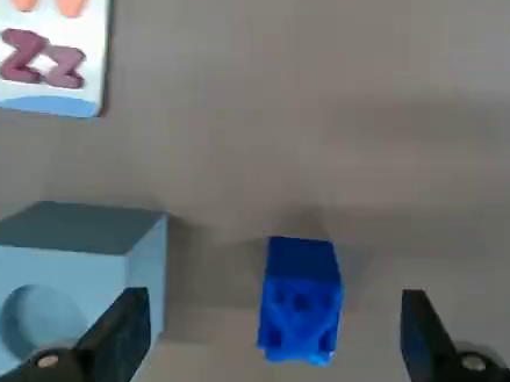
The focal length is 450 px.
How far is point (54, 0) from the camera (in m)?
0.285
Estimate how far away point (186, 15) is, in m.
0.292
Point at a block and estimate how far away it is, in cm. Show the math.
Location: (303, 289)
Endpoints: (263, 297), (340, 305)
Size in pixels = √((340 - 263)² + (305 - 297)²) = 77 px
Real size ≈ 4.2 cm
Distance from the camera = focal length × real size / size in pixels = 450 × 4.2 / 77 = 24.5 cm
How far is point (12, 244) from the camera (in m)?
0.241
